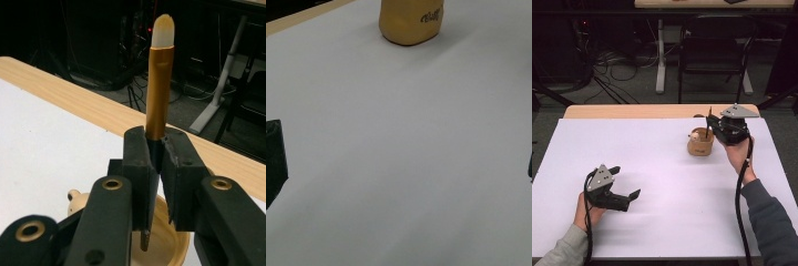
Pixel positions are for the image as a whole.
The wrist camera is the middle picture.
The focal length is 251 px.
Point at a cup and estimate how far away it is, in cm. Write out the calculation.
Location: (411, 16)
Endpoints: (379, 17), (441, 17)
Size in pixels = 441 − 379 = 62 px
True size ≈ 7.8 cm
Depth = focal length × true size / size in pixels = 251 × 7.8 / 62 = 31.6 cm
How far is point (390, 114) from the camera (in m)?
0.226
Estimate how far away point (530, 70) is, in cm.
27.4
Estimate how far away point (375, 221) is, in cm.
15.5
